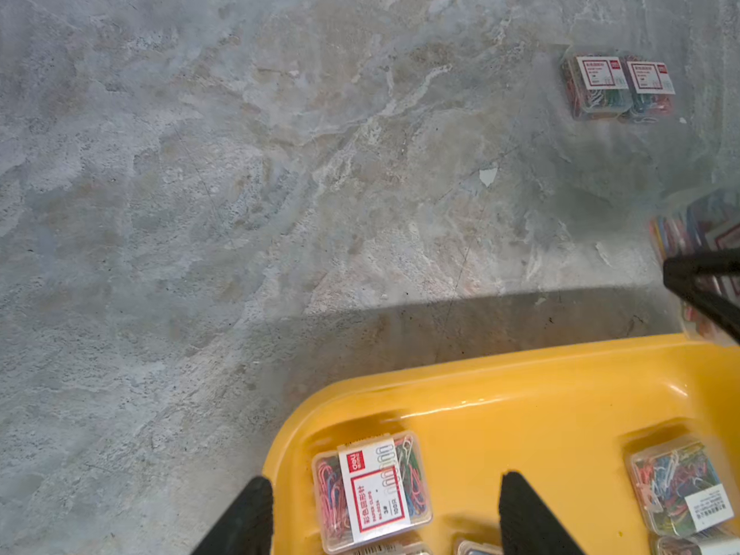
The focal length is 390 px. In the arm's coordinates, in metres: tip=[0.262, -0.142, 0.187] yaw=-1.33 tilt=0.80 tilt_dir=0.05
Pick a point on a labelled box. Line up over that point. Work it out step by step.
Labelled box: at (370, 492)
Spot straight below the gripper: (336, 434)
Offset right in the picture ~ 0.020 m
Offset up in the picture ~ -0.030 m
Picture right, in the arm's axes = (cos(yaw), sin(yaw)) = (cos(-1.33), sin(-1.33)) = (0.238, -0.971)
Picture up, in the arm's axes = (-sin(yaw), cos(yaw)) = (0.971, 0.238)
Move = offset right * picture right + offset up * picture up = 0.020 * (0.238, -0.971) + (-0.030) * (0.971, 0.238) = (-0.024, -0.027) m
New position = tip + move = (0.262, -0.142) + (-0.024, -0.027) = (0.238, -0.169) m
Distance to move = sqrt((-0.024)**2 + (-0.027)**2) = 0.036 m
Lined up before the move (within 0.02 m)? 0.036 >= 0.02, so no
